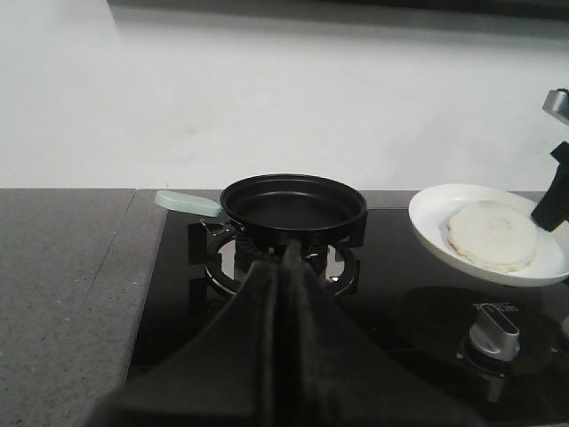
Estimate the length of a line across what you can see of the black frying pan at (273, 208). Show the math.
Actual size ~ 20.9 cm
Edge pixels: (168, 208), (365, 210)
Size in pixels = sqrt((365 - 168)**2 + (210 - 208)**2) = 197 px
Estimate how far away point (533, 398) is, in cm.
35.4
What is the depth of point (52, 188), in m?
0.719
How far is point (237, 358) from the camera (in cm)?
6.9
